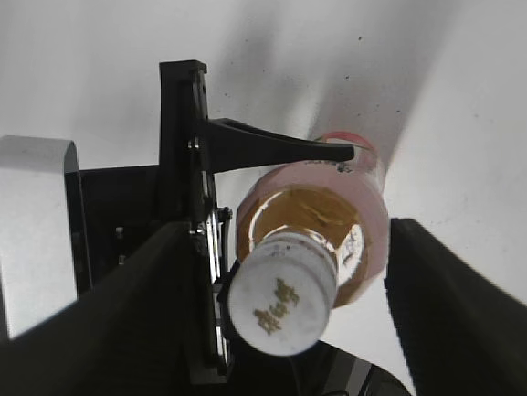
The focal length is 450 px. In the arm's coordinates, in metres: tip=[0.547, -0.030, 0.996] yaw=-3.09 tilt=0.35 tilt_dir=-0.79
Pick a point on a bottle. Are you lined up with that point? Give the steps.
Bottle: at (316, 218)
Where the gripper would land: (290, 254)
Error right in the picture ≈ 0.002 m
Error up in the picture ≈ 0.003 m
Picture right, in the arm's axes = (cos(yaw), sin(yaw)) = (cos(-3.09), sin(-3.09)) = (-0.999, -0.052)
Picture up, in the arm's axes = (-sin(yaw), cos(yaw)) = (0.052, -0.999)
Move = error right × picture right + error up × picture up = 0.002 × (-0.999, -0.052) + 0.003 × (0.052, -0.999) = (-0.002, -0.003) m
New position = tip + move = (0.547, -0.030) + (-0.002, -0.003) = (0.545, -0.033) m
Length of the move = √((-0.002)² + (-0.003)²) = 0.004 m
Lined up (within 0.02 m)? 0.004 < 0.02, so yes
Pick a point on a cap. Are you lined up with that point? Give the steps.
Cap: at (279, 302)
Where the gripper would land: (290, 254)
Error right in the picture ≈ -0.002 m
Error up in the picture ≈ -0.010 m
Picture right, in the arm's axes = (cos(yaw), sin(yaw)) = (cos(-3.09), sin(-3.09)) = (-0.999, -0.052)
Picture up, in the arm's axes = (-sin(yaw), cos(yaw)) = (0.052, -0.999)
Move = error right × picture right + error up × picture up = -0.002 × (-0.999, -0.052) + (-0.010) × (0.052, -0.999) = (0.001, 0.010) m
New position = tip + move = (0.547, -0.030) + (0.001, 0.010) = (0.548, -0.020) m
Length of the move = √(0.001² + 0.010²) = 0.010 m
Lined up (within 0.02 m)? 0.010 < 0.02, so yes
